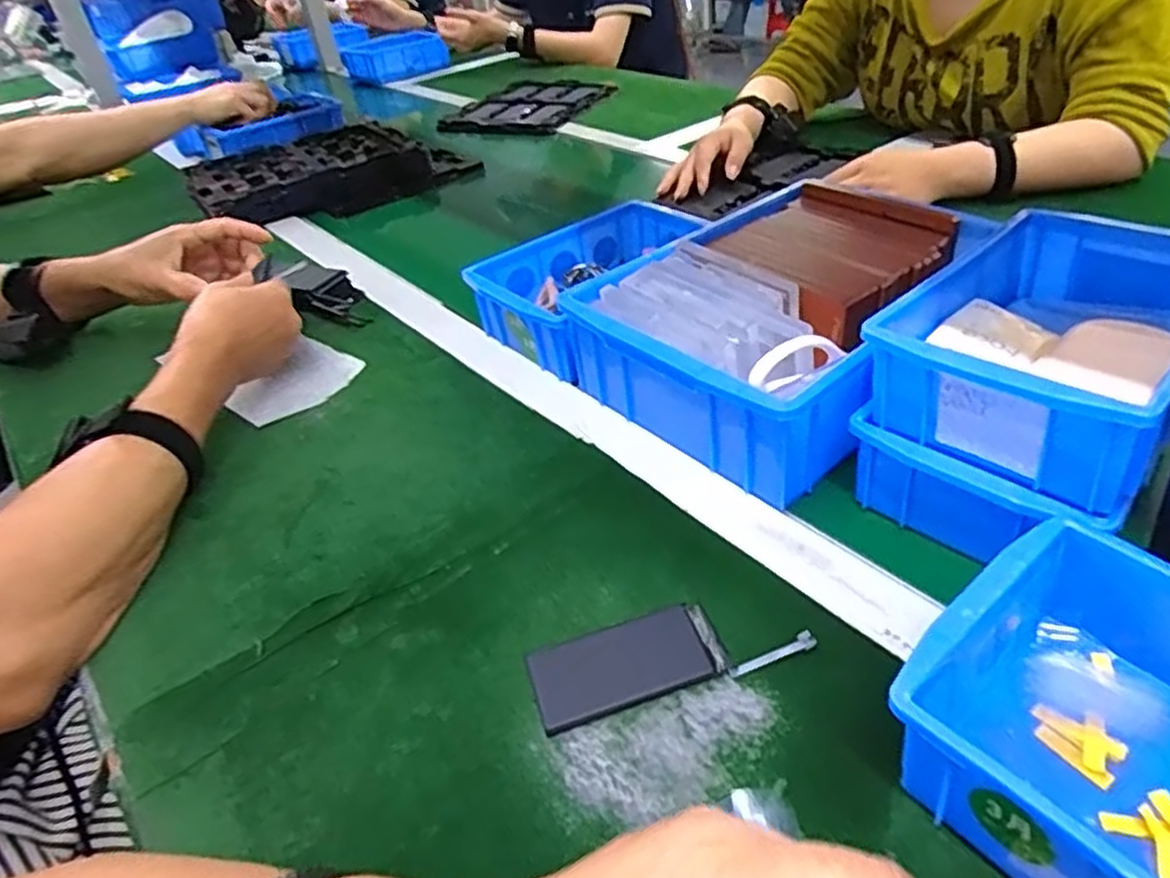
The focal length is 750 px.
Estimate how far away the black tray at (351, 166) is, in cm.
102.8
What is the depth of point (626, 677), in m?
0.359
